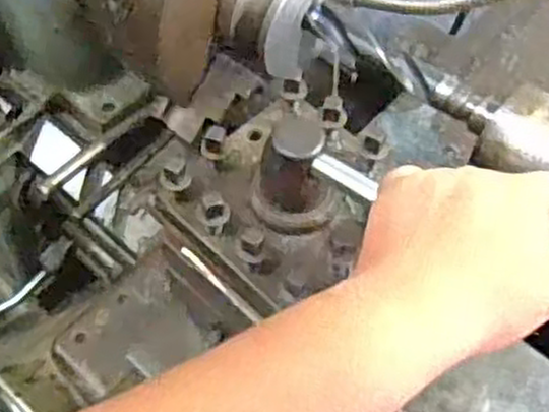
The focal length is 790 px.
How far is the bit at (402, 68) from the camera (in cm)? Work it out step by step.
Edge pixels: (308, 17), (488, 123)
Actual size ≈ 17.0 cm
Apparent size = √((488 − 308)² + (123 − 17)²) = 209 px
Depth = focal length × actual size / apparent size = 790 × 17.0 / 209 = 64.3 cm
